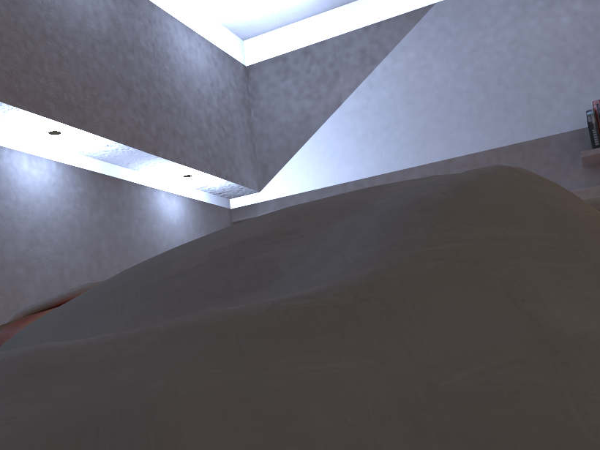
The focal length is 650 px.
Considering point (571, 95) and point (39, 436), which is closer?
point (39, 436)

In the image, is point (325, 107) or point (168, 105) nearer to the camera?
point (168, 105)

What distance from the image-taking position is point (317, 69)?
13.0 ft

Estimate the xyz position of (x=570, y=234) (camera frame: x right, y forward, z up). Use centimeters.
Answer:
(13, 33, 0)

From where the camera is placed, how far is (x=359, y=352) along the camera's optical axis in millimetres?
251

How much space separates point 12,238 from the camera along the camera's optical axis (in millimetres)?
2486

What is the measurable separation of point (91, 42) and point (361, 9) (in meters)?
1.74

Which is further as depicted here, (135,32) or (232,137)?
(232,137)

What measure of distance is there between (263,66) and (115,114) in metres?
1.49

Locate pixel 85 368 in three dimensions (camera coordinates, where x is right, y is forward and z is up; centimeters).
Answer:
(-8, 25, -6)

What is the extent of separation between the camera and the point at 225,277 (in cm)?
37

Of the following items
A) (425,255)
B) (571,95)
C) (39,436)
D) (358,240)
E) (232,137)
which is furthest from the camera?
(232,137)

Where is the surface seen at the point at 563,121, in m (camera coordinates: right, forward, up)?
(1.33, 3.33, 0.52)

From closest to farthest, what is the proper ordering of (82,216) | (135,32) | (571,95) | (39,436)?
(39,436)
(82,216)
(135,32)
(571,95)

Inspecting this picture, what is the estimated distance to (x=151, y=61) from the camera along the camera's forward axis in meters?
3.20

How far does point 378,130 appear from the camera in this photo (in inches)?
147

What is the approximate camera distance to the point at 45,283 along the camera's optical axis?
2.59m

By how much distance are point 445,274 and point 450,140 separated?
133 inches

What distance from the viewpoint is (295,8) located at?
12.8 ft

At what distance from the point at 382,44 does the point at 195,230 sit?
5.00 ft

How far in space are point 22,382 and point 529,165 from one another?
11.1 feet

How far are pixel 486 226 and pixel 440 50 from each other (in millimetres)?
3527

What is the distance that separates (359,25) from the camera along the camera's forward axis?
3871mm
